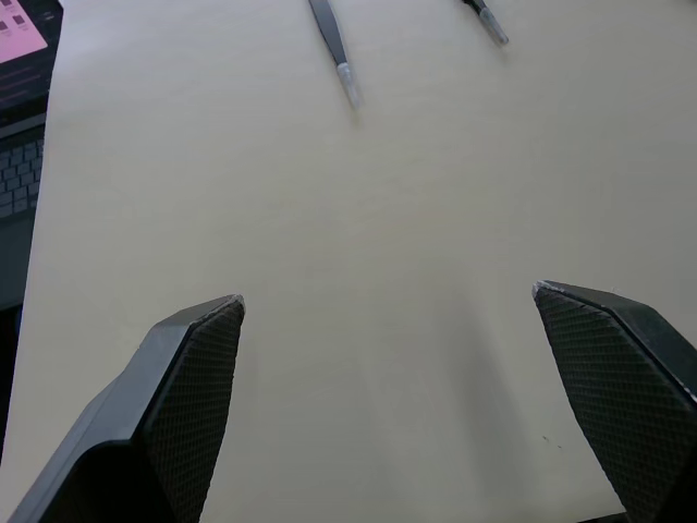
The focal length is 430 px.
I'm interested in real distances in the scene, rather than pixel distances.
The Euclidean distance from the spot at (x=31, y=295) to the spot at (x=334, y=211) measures 0.129 meters.
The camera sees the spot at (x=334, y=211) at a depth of 0.167 meters.
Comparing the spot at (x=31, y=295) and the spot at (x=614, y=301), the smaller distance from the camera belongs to the spot at (x=614, y=301).
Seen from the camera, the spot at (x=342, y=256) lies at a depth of 0.157 meters.
